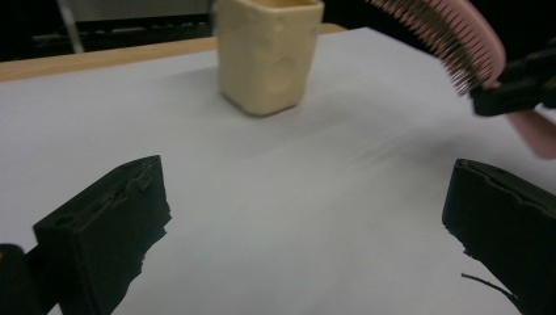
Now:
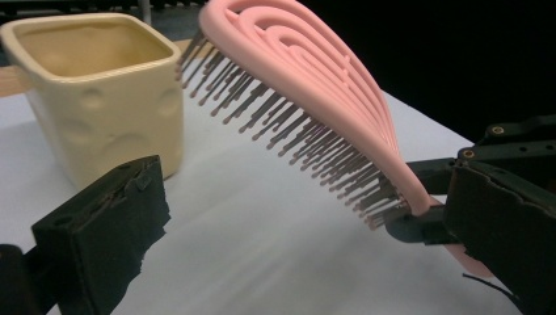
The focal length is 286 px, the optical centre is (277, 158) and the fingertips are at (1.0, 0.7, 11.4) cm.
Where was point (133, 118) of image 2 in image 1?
[292, 45]
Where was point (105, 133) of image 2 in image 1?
[277, 52]
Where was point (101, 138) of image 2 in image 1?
[274, 55]
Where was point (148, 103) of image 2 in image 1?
[302, 35]
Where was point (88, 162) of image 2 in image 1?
[260, 74]
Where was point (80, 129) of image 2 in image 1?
[265, 46]
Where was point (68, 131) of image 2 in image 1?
[258, 48]
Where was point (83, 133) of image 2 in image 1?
[266, 49]
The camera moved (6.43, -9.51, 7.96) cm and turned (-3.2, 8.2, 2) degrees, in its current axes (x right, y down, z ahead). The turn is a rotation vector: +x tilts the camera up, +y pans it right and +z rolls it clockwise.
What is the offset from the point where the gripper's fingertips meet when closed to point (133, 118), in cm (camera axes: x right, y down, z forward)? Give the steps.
Same point in image 1: (292, 45)
Lens distortion: small
With the camera's turn undone = (292, 45) rotated by (3.2, -8.2, -2) degrees = (246, 26)
Parallax in x = 246 - 133 = 113 px
Pixels from centre = 246 - 277 = -31 px
Depth = (focal length · move right - pixels from centre · move ahead) / parallax = (286 · 6.43 - (-31) · 7.96) / 113 = (1838.98 - (-246.76)) / 113 = 2085.74 / 113 = 18.5 cm
Right of the camera = (x - centre x) · depth / focal length = (133 - 277) · 18.5 / 286 = -9.3 cm
Down from the camera = (y - centre y) · depth / focal length = (118 - 158) · 18.5 / 286 = -2.6 cm
From the fingertips = (right, down, depth) - fingertips = (-9.3, -2.6, 18.5) - (1.0, 0.7, 11.4) = (-10.3, -3.3, 7.1) cm
If I closed now, would that point be between the fingertips? no
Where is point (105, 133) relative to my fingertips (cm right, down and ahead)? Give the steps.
Same point in image 1: (277, 52)
Lens distortion: small
With the camera's turn undone = (277, 52) rotated by (3.2, -8.2, -2) degrees = (231, 33)
Parallax in x = 231 - 105 = 126 px
Pixels from centre = 231 - 277 = -46 px
Depth = (focal length · move right - pixels from centre · move ahead) / parallax = (286 · 6.43 - (-46) · 7.96) / 126 = (1838.98 - (-366.16)) / 126 = 2205.14 / 126 = 17.5 cm
Right of the camera ≈ -10.7 cm
Down from the camera ≈ -1.5 cm
From the fingertips = (right, down, depth) - fingertips = (-10.7, -1.5, 17.5) - (1.0, 0.7, 11.4) = (-11.7, -2.2, 6.1) cm
If I closed now, would that point be between the fingertips? no
